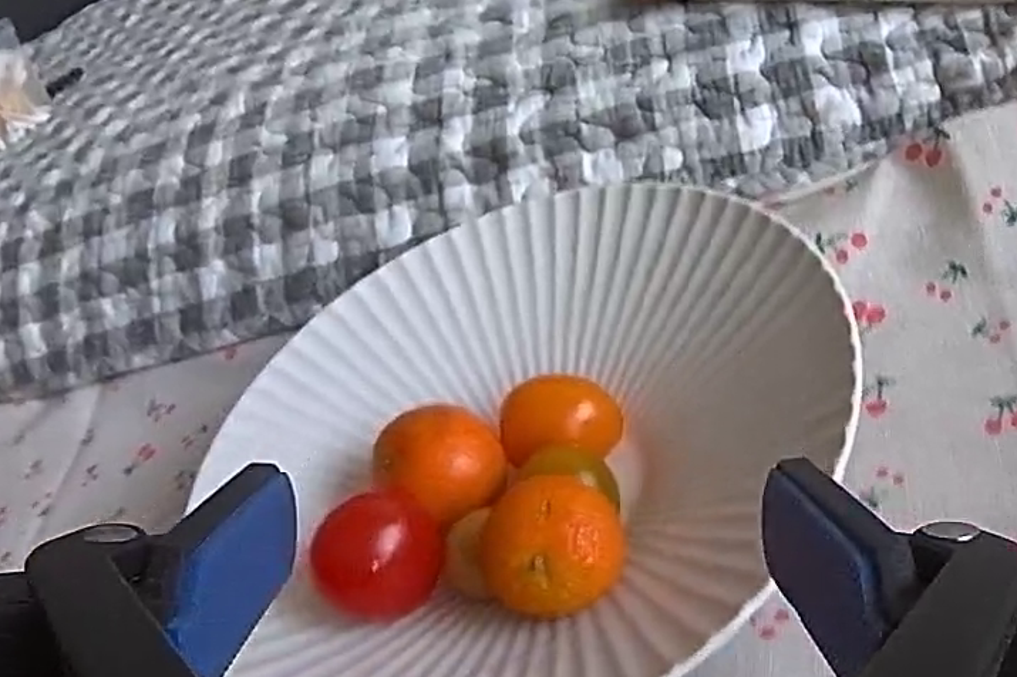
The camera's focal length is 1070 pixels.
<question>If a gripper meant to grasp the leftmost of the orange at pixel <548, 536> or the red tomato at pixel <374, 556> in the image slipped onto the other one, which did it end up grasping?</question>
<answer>The orange.</answer>
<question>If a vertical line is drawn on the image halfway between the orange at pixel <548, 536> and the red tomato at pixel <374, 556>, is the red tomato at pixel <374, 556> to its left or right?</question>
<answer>Left.</answer>
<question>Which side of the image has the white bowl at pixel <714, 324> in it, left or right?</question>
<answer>Right.</answer>
